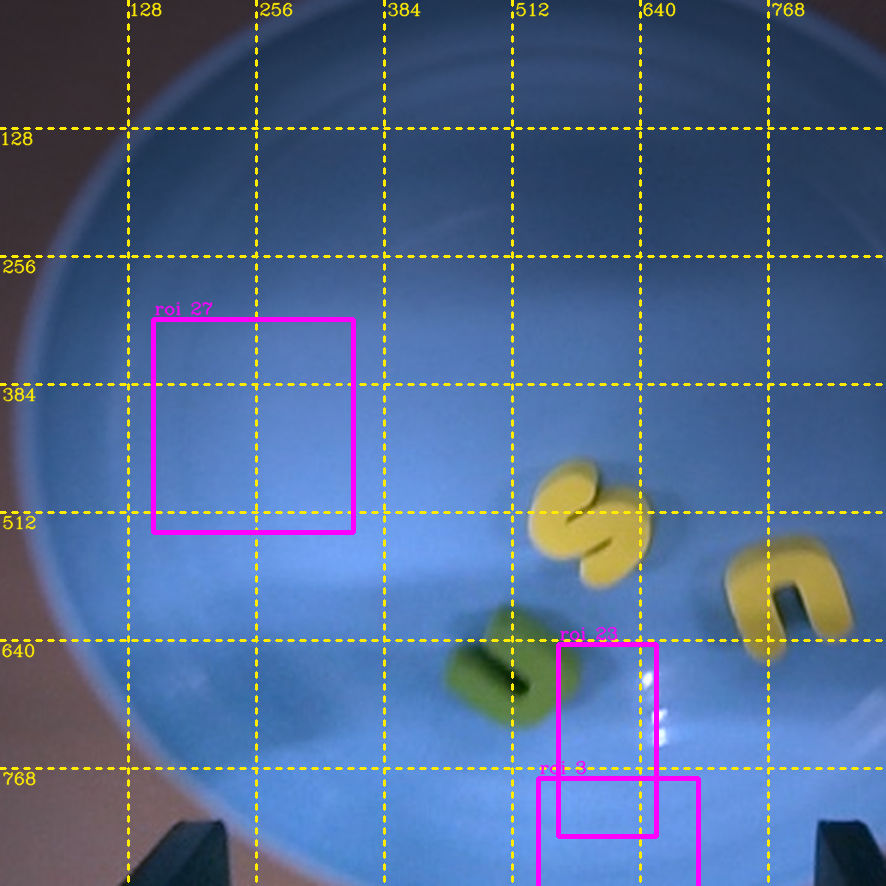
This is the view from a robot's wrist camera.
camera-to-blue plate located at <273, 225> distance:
182 mm.
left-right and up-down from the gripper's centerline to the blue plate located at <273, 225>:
Left by 47 mm and up by 104 mm.
